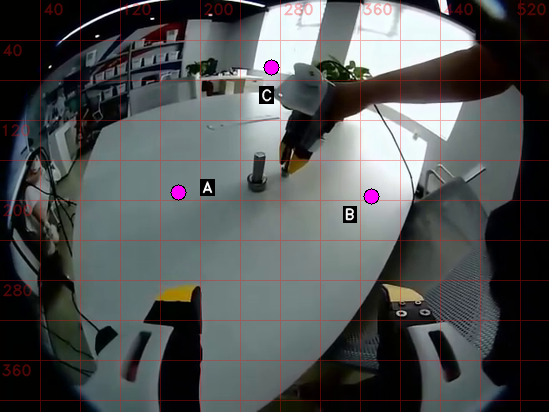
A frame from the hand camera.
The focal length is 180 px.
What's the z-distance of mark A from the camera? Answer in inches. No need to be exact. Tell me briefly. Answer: Looking through the camera, mark A is about 11 in away.
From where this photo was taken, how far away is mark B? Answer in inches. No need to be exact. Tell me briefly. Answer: From the lens, mark B is about 15 in away.
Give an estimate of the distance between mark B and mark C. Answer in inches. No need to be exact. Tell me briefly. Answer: The distance separating mark B and mark C is roughly 134 in.
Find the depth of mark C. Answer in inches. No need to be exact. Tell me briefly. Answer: The range from the camera to mark C is 101 in.
